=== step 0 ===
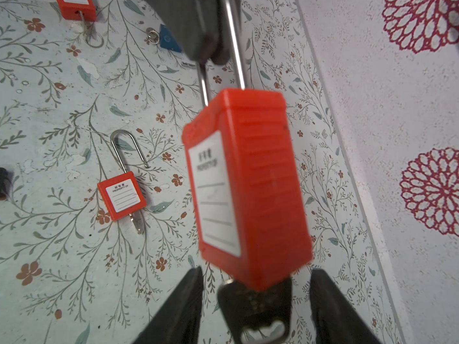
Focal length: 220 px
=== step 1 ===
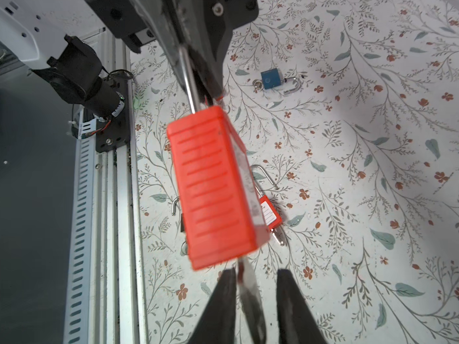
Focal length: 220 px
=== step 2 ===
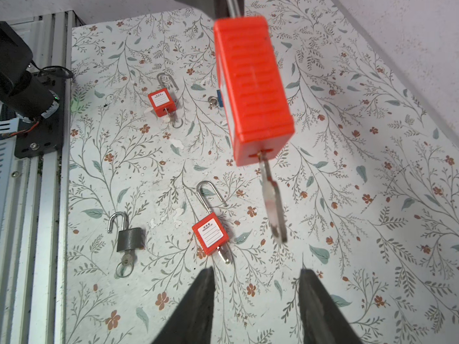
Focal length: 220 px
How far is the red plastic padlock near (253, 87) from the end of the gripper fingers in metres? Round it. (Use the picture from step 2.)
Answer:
Around 0.08 metres to the red plastic padlock near (253, 87).
